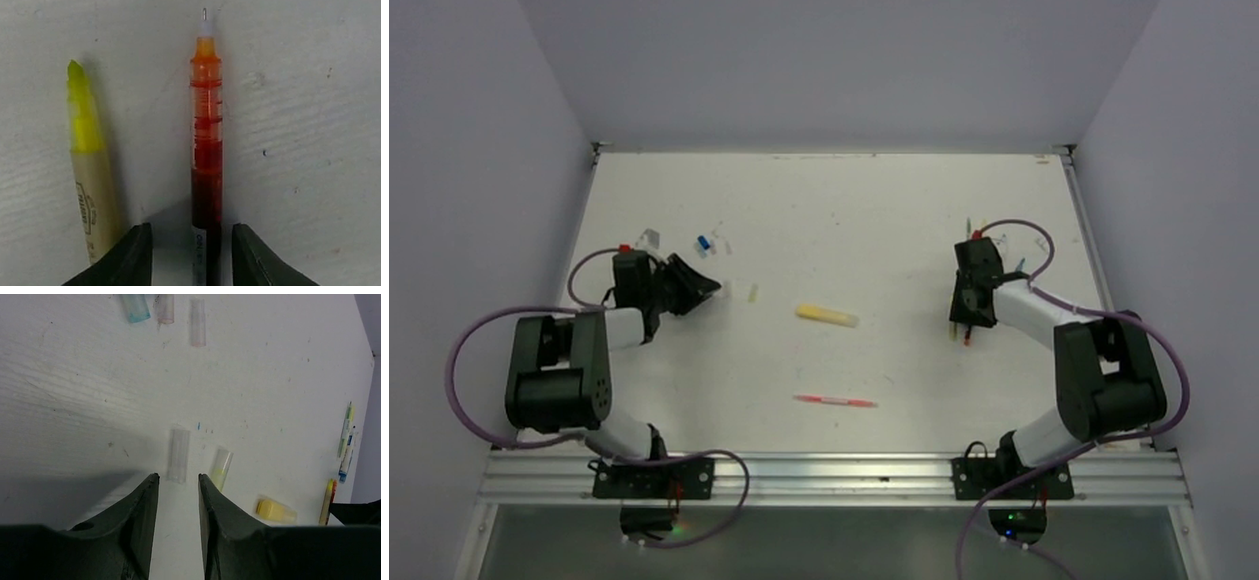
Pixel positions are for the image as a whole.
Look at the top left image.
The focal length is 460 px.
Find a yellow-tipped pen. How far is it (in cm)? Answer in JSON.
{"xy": [89, 159], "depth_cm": 13.4}
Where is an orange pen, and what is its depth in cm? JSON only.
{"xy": [206, 200], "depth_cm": 14.1}
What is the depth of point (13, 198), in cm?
14.5
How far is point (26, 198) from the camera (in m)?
0.146
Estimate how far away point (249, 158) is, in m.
0.146
